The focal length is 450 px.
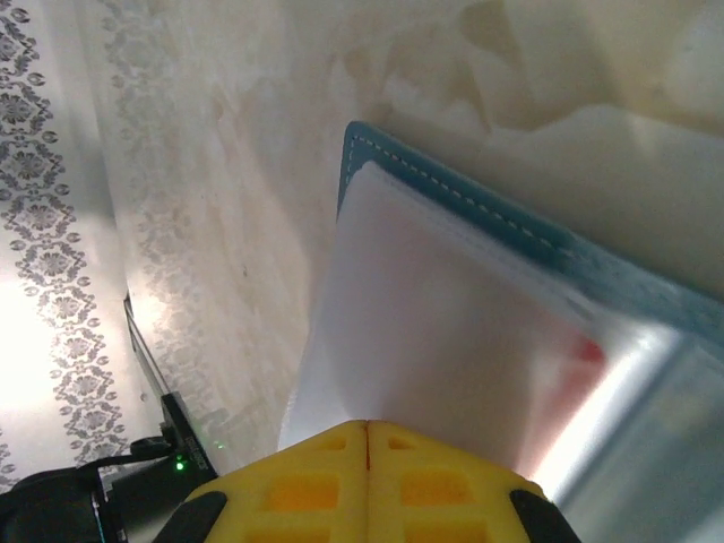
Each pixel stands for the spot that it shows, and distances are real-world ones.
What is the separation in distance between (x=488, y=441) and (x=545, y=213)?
0.133ft

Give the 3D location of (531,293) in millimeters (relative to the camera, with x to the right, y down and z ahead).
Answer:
(26, 3, 68)

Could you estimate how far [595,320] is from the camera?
0.201 ft

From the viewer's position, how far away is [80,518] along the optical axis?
0.306m

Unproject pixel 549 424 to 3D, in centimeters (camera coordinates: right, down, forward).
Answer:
(2.9, 2.3, 6.8)

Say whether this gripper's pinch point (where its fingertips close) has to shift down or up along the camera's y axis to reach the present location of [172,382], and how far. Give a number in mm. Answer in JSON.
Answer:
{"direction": "down", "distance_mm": 66}

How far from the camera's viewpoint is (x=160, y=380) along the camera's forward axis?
19.26 inches

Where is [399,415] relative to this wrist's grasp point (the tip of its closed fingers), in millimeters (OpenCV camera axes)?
(7, -6, 2)

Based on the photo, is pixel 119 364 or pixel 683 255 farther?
pixel 119 364

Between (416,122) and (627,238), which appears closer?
(627,238)

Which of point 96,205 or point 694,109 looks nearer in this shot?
point 694,109

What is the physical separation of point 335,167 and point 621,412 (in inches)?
3.41

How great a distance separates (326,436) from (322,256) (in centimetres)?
6.4

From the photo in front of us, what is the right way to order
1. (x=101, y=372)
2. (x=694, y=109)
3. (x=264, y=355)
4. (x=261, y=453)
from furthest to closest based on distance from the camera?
(x=101, y=372) → (x=261, y=453) → (x=264, y=355) → (x=694, y=109)

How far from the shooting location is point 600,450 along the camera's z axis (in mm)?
65

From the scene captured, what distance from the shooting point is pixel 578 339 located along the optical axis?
63mm

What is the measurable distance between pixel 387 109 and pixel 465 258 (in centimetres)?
4.1

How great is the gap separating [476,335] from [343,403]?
1.82 inches

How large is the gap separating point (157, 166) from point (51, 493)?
0.243 m

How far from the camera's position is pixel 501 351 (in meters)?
0.073

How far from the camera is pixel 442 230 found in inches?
3.16

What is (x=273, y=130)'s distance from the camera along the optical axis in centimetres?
14.4

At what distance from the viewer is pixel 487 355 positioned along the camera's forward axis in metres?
0.076

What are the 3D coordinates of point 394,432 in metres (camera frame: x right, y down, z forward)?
(0.006, 0.029, 0.084)

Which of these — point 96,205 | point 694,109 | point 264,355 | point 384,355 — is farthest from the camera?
point 96,205

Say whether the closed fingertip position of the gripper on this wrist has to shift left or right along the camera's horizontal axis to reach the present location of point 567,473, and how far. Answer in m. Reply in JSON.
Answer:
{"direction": "right", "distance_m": 0.031}

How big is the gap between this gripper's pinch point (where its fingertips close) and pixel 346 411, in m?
0.017
